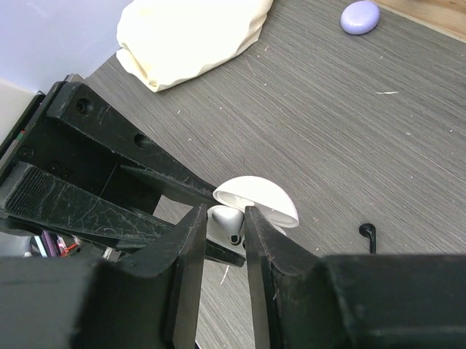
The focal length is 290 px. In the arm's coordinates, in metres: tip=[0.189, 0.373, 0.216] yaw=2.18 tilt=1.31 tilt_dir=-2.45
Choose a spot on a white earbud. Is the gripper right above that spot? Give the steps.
White earbud: at (228, 217)
Where the gripper would land: (226, 213)
Error right in the image ≈ 0.002 m
Error up in the image ≈ -0.003 m
Image right, in the arm's axes = (cos(yaw), sin(yaw)) = (cos(2.18), sin(2.18)) = (-0.572, 0.820)
Image up, in the arm's axes = (-sin(yaw), cos(yaw)) = (-0.820, -0.572)
Move = error right × image right + error up × image up = 0.002 × (-0.572, 0.820) + (-0.003) × (-0.820, -0.572) = (0.001, 0.003) m
Goal = tip + move = (0.189, 0.373) + (0.001, 0.003) = (0.190, 0.376) m
Length of the move = √(0.001² + 0.003²) = 0.003 m
Lined up (within 0.02 m)? 0.003 < 0.02, so yes
